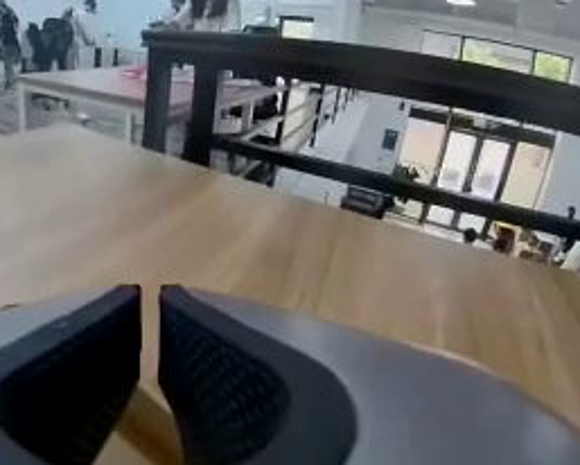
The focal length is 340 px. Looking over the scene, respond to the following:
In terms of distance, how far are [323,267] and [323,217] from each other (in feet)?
0.436

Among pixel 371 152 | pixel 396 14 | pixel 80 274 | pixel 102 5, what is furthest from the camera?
pixel 371 152

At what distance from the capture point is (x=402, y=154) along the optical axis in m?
8.043

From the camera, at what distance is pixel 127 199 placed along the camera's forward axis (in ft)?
1.586

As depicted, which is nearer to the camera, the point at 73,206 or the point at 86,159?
the point at 73,206

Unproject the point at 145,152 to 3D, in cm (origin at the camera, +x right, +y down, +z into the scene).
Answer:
(-29.5, -15.9, 65.7)

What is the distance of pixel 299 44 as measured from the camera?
23.28 inches

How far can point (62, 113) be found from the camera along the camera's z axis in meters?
3.239

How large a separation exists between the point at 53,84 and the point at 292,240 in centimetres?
139.4

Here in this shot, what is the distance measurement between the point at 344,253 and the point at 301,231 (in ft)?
0.231

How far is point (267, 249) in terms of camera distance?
18.36 inches

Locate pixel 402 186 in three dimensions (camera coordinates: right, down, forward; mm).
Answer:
(224, -83, 712)

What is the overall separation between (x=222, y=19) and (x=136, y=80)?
2.627 feet

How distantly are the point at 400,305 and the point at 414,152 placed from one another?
8.196 metres

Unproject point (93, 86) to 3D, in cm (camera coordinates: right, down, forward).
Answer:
(-82.0, -60.2, 119.6)

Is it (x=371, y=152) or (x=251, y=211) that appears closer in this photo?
(x=251, y=211)

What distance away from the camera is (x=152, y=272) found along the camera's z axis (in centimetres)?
36.9

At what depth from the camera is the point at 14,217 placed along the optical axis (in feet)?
1.178

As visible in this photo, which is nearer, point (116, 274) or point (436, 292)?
point (116, 274)

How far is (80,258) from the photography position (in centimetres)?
34.7

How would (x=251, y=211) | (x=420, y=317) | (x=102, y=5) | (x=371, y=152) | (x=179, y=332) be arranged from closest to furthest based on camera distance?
(x=179, y=332) < (x=420, y=317) < (x=251, y=211) < (x=102, y=5) < (x=371, y=152)

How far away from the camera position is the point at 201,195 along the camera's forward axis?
555 millimetres

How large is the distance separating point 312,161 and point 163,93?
1.327 ft
